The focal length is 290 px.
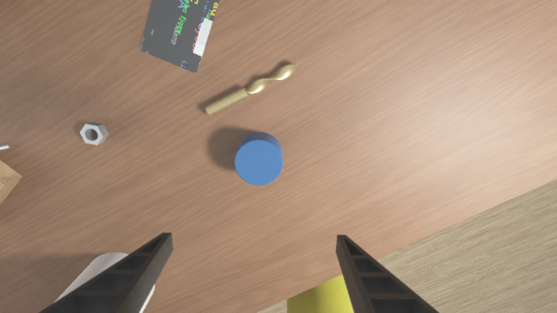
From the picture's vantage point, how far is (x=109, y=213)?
319 millimetres

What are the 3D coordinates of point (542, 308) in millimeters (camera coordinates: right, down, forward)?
(1389, 798, 1543)

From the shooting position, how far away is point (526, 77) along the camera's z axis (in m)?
0.273

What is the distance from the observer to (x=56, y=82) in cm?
27.6

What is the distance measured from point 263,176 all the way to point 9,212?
0.286m

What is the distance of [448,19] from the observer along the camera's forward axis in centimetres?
25.8

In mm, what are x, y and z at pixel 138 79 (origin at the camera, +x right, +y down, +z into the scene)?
(-131, -72, 275)

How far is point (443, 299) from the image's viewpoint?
5.015 feet

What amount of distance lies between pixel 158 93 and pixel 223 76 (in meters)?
0.064

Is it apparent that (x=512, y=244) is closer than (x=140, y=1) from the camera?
No

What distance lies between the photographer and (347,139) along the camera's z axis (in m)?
0.292

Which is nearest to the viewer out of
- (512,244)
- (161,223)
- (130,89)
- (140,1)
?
(140,1)

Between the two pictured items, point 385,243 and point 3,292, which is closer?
point 385,243

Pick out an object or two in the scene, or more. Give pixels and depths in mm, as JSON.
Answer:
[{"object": "card", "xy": [178, 30], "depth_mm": 261}, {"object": "nut", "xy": [89, 135], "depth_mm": 287}, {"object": "cylinder", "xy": [258, 159], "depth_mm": 266}]

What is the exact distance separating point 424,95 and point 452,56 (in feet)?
0.134

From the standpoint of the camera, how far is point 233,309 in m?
0.360

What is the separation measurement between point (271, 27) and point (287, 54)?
0.089 feet

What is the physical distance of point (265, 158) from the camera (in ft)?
0.873
